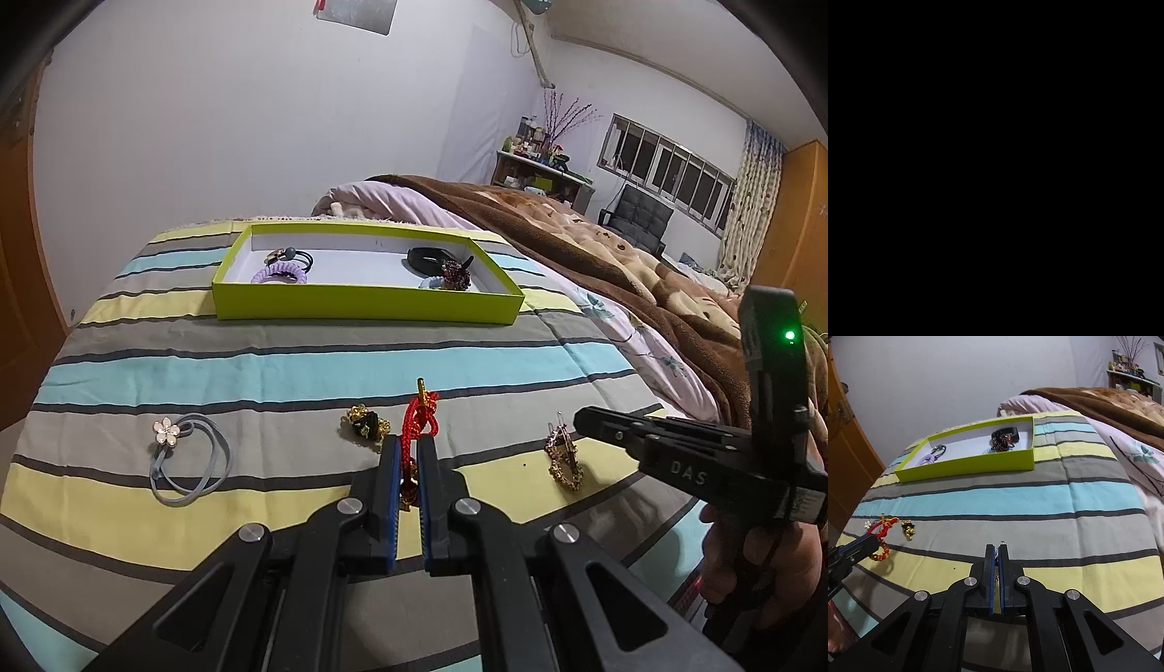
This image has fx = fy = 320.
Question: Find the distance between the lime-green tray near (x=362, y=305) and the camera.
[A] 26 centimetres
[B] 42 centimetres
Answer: [A]

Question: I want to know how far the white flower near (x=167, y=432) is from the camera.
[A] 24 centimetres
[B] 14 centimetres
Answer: [B]

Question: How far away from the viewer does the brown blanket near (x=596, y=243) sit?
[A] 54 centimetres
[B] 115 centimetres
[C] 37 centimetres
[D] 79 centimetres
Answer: [D]

